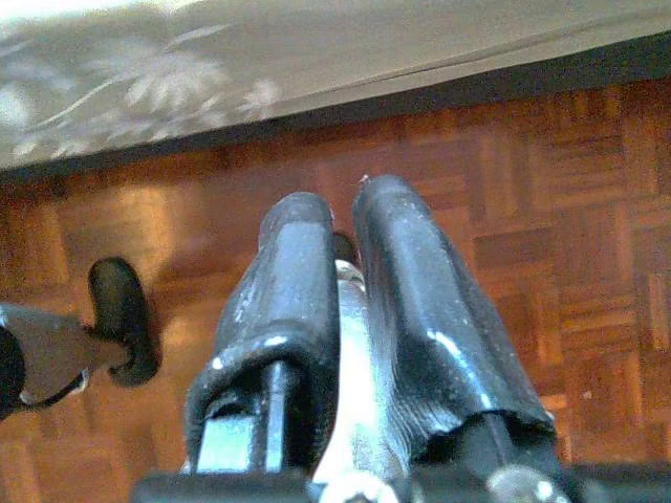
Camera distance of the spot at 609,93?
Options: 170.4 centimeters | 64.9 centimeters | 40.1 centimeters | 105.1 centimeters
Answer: 64.9 centimeters
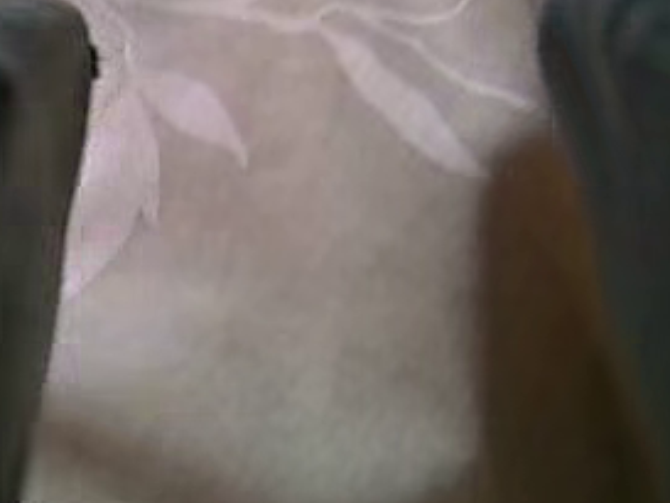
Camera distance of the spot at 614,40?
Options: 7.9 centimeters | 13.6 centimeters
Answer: 7.9 centimeters
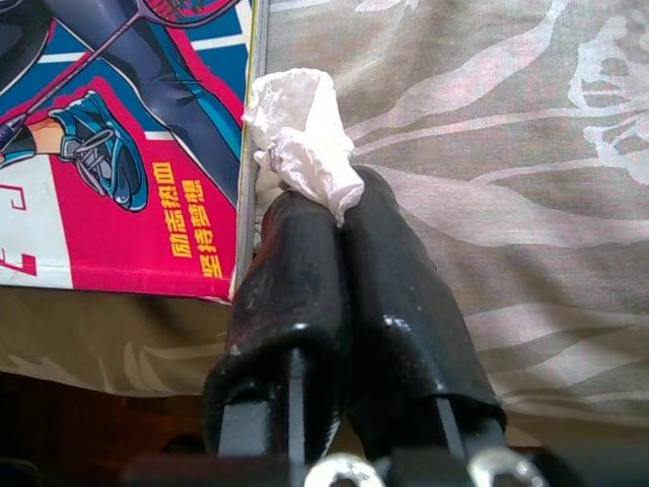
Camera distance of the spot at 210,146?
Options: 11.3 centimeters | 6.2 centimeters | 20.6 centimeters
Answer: 11.3 centimeters
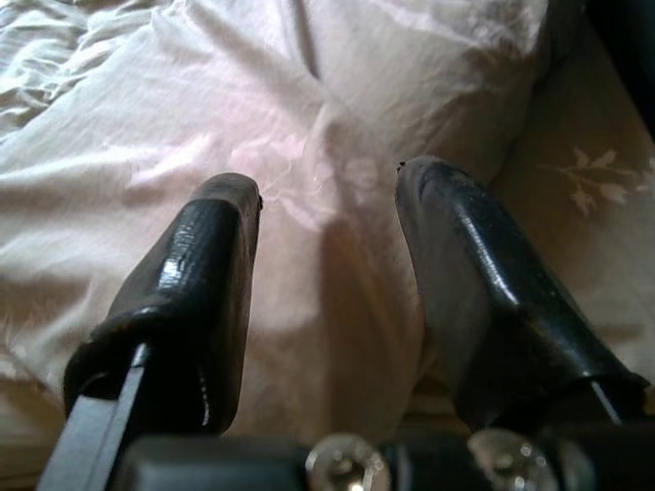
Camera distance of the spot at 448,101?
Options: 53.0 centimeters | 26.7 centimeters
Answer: 26.7 centimeters
